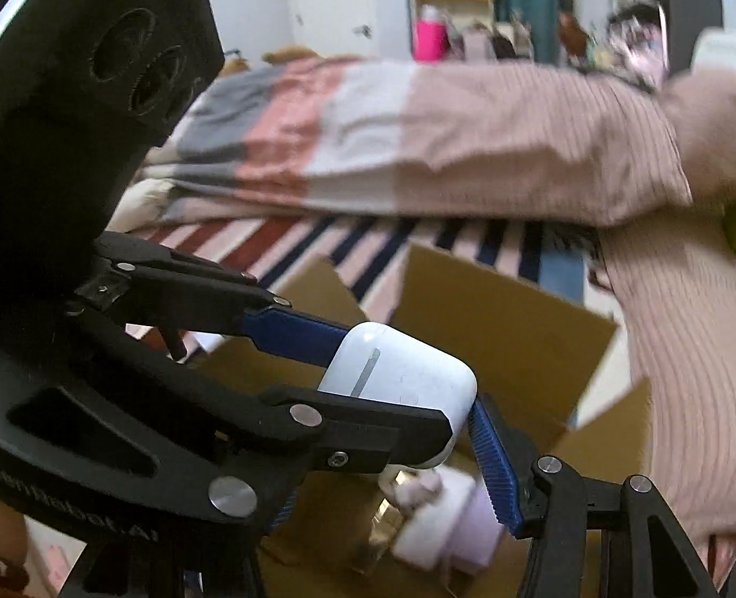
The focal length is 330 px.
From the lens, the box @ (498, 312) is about 0.170 m away.
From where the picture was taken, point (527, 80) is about 0.395 m away.
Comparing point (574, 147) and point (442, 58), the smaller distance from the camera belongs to point (574, 147).
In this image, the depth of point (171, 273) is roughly 0.097 m.
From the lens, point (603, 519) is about 0.052 m away.
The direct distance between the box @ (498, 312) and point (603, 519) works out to 0.128 m.
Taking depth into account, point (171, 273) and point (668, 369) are 0.378 m apart.
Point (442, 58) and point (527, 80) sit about 2.232 m from each other.
